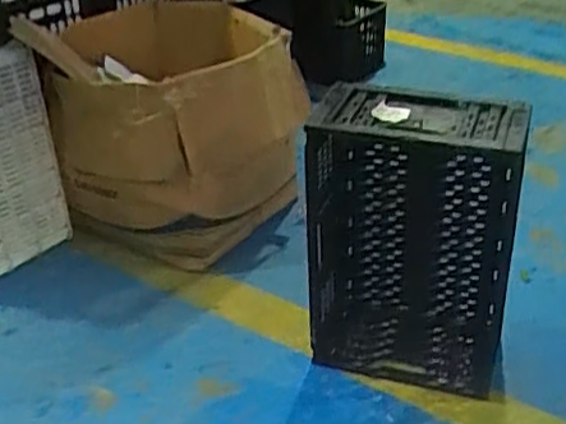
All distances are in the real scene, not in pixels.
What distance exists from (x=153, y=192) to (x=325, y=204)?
2.076 ft

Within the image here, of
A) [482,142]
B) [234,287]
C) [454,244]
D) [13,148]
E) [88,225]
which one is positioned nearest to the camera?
[482,142]

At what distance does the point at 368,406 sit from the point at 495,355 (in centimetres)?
32.9

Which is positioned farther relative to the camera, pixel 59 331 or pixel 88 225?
pixel 88 225

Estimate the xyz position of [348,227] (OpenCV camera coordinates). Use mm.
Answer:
(145, 35, 1727)

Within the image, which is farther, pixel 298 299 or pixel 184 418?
pixel 298 299

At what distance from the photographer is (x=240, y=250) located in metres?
2.101

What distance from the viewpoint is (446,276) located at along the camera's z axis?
69.98 inches

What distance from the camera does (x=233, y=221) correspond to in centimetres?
201.9

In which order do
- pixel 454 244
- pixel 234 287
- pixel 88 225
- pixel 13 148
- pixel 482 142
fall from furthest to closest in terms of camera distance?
pixel 88 225
pixel 13 148
pixel 234 287
pixel 454 244
pixel 482 142

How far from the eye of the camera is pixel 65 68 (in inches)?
87.48

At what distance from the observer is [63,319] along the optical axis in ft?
6.663

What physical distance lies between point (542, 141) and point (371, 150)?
119.3 centimetres

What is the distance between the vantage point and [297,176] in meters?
2.302

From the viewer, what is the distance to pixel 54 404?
1779 millimetres

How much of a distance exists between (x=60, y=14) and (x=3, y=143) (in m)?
0.694

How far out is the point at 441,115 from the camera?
1.461 m

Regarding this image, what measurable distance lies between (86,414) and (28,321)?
1.387ft

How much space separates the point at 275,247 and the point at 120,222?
457mm

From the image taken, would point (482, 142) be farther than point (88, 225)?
No

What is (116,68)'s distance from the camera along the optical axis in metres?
2.440

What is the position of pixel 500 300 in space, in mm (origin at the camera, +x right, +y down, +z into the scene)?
(483, 198, 1718)

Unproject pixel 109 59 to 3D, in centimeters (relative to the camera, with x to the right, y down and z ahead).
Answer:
(-55.7, -49.0, 253.4)
